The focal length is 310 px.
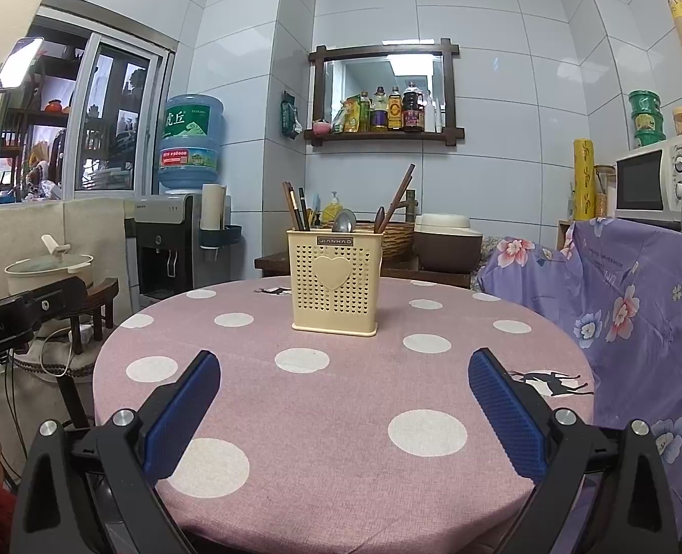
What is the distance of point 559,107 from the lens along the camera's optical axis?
42.79 inches

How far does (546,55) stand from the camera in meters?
1.029

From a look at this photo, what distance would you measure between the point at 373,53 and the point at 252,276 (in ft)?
4.105

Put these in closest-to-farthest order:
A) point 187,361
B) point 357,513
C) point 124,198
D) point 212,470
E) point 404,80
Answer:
point 357,513 → point 212,470 → point 187,361 → point 124,198 → point 404,80

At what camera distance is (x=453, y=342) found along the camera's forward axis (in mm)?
445

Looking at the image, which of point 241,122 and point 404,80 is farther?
point 404,80

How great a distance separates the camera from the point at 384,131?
1.315m

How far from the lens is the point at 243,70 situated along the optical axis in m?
1.115

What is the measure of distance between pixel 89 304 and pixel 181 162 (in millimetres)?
712

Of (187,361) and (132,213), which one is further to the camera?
(132,213)

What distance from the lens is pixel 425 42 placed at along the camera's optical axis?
1.218 m

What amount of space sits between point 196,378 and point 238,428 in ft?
0.633

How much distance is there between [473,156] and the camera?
1292mm

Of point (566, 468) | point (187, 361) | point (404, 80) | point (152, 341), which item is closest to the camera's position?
point (566, 468)

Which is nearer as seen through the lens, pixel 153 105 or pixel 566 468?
pixel 566 468

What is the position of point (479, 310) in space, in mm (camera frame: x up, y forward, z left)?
(-70, 590, -281)

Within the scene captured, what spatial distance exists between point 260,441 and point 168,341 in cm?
26.2

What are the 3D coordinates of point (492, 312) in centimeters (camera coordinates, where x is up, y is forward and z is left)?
(-7.5, 57.6, -30.6)

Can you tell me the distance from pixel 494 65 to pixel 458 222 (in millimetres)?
981

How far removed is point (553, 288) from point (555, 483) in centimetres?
101.8

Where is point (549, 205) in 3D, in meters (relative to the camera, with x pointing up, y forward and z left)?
(0.331, 1.221, -1.004)

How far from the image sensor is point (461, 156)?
4.299 feet

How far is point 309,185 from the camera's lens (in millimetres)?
1557
